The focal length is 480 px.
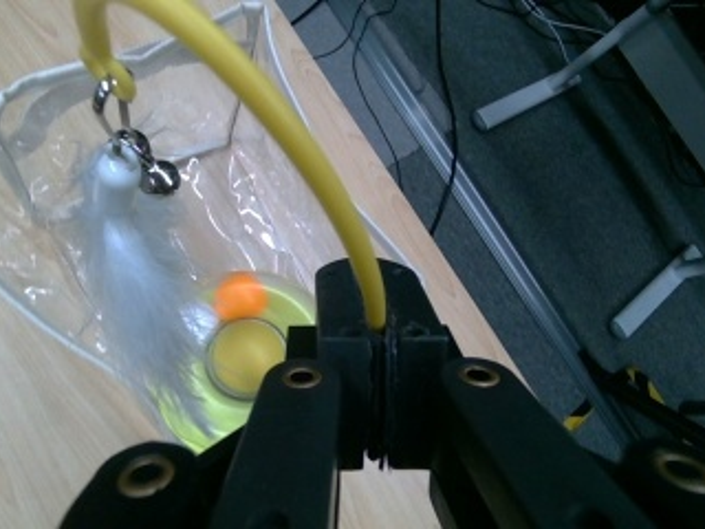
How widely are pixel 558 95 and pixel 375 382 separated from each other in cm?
189.3

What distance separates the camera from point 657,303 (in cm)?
161.4

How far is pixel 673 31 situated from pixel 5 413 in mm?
1748

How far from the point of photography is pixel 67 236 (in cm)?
42.6

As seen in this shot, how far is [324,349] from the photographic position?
83 millimetres

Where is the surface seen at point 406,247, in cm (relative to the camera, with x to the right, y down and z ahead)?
(6.1, -1.9, 56.1)

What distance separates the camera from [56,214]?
427 mm

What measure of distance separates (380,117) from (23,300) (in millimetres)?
1188

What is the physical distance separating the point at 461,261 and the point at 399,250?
90.7 cm

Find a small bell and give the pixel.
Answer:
(159, 173)

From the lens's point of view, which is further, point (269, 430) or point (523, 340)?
point (523, 340)

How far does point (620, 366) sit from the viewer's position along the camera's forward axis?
60.72 inches

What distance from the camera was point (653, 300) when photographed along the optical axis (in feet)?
5.279

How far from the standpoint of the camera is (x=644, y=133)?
1842mm

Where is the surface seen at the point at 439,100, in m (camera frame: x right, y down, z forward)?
(0.270, -0.515, 1.519)

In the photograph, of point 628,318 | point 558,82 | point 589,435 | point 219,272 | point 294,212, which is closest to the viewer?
point 219,272

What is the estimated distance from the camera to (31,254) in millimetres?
412

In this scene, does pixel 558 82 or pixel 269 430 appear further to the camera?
pixel 558 82
